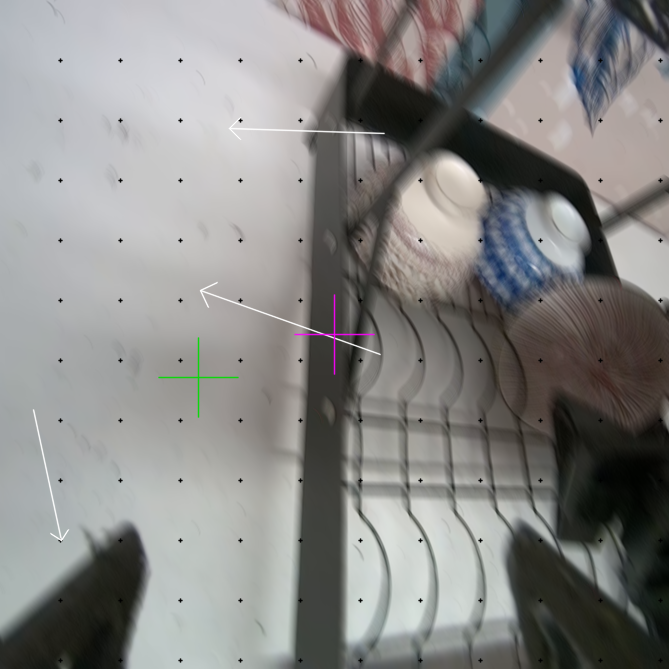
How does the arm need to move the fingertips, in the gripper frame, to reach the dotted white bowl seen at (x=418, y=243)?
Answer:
The displacement from the fingertips to the dotted white bowl seen at (x=418, y=243) in the end-effector frame is 2.6 inches right, 0.9 inches up and 7.3 inches forward.
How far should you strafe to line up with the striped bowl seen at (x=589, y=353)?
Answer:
The horizontal offset in the image from the tool tip to the striped bowl seen at (x=589, y=353) is 8.6 inches right.
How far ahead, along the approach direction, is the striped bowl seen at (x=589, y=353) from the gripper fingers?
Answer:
To be level with the striped bowl seen at (x=589, y=353), the gripper must still advance 7.8 inches.
